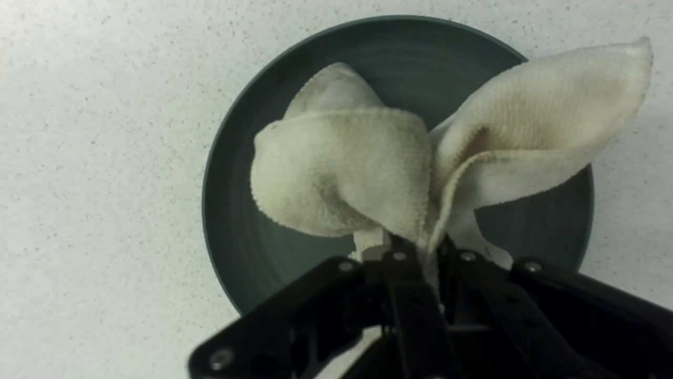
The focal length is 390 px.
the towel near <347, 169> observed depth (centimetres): 14.7
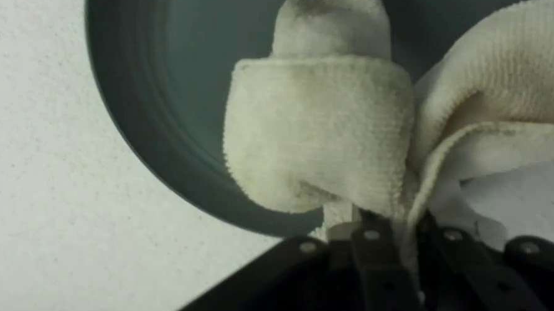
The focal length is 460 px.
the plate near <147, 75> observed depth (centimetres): 30.4
